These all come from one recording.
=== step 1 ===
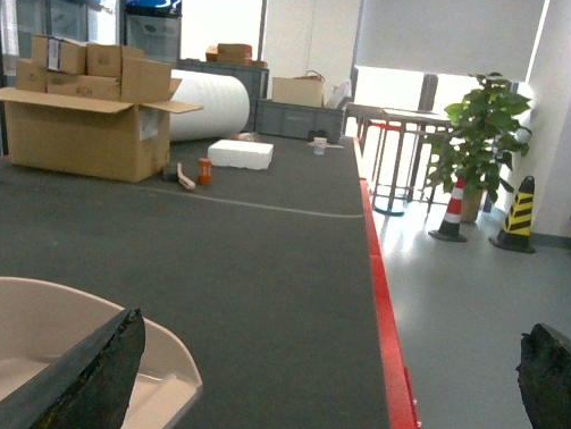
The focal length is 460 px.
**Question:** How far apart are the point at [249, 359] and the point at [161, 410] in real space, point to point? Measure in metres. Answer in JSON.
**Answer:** {"answer_m": 0.389}

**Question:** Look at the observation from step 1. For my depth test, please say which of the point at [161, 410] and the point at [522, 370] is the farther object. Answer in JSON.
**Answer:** {"answer": "point at [161, 410]"}

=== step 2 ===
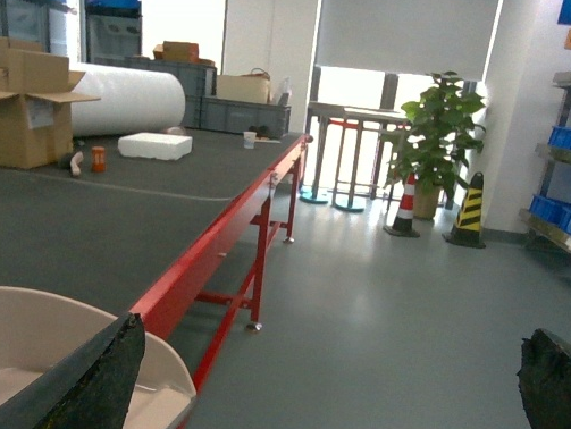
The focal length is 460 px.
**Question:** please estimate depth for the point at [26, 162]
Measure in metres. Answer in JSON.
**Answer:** {"answer_m": 1.511}

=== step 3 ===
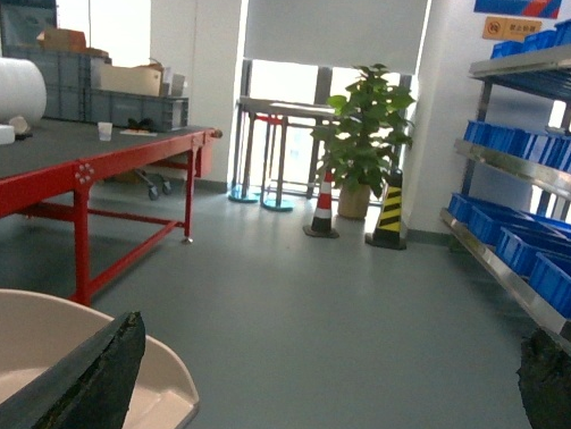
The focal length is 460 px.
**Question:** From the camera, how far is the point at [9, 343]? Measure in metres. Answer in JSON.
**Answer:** {"answer_m": 0.280}

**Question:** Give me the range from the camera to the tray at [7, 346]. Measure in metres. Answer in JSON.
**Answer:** {"answer_m": 0.279}

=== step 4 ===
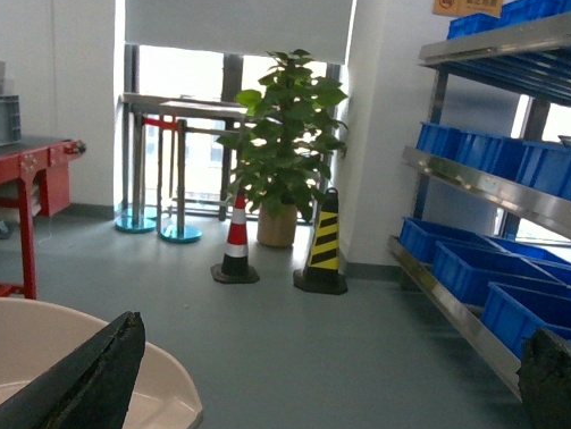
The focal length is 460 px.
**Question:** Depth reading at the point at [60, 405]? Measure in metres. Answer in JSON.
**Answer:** {"answer_m": 0.069}

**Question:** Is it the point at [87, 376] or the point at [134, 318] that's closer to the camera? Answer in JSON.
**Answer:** {"answer": "point at [87, 376]"}

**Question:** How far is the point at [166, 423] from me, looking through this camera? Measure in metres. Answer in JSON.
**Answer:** {"answer_m": 0.262}

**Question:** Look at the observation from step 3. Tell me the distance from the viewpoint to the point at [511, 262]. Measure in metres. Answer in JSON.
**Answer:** {"answer_m": 2.494}

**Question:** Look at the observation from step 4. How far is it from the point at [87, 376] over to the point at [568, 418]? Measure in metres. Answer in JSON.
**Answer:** {"answer_m": 0.085}

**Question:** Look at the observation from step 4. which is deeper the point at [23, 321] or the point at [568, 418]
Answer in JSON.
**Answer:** {"answer": "point at [23, 321]"}

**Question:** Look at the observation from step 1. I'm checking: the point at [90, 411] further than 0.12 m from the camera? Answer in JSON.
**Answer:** {"answer": false}

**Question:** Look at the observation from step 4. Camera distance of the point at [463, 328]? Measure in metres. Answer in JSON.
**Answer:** {"answer_m": 1.942}

